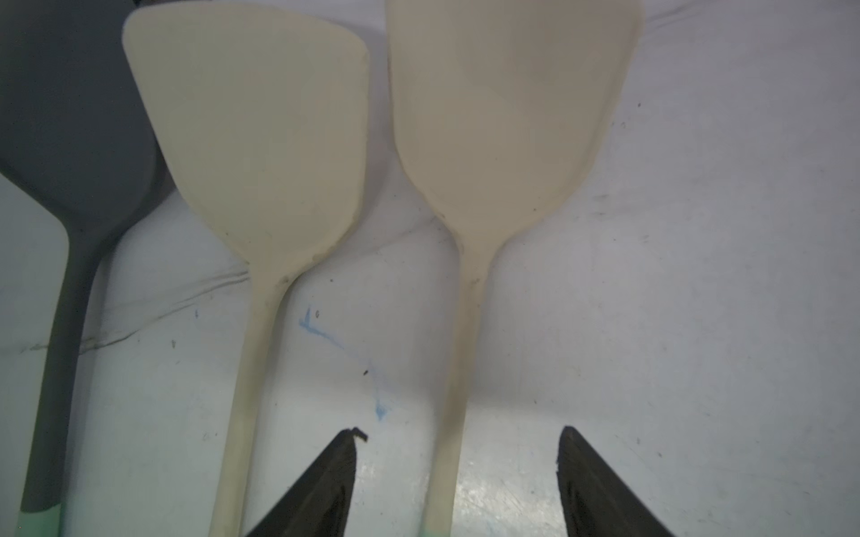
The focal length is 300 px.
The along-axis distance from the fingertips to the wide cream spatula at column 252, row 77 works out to 65 millimetres.
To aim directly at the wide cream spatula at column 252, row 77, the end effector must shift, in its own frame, up.
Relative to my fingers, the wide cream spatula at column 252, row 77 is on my left.
